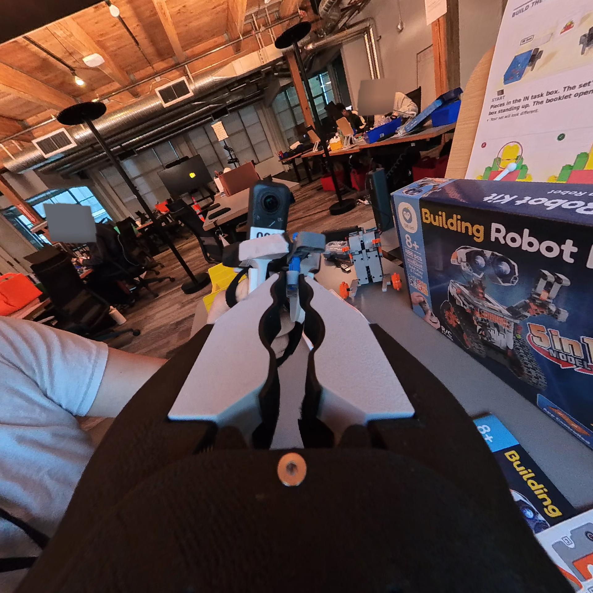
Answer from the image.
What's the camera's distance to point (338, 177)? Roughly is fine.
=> 4.3 m
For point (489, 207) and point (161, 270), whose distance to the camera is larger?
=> point (161, 270)
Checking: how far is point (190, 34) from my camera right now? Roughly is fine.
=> 4.9 m
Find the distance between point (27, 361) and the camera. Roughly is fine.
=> 0.3 m
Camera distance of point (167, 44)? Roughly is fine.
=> 4.8 m
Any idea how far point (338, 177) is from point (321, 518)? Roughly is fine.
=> 4.8 m
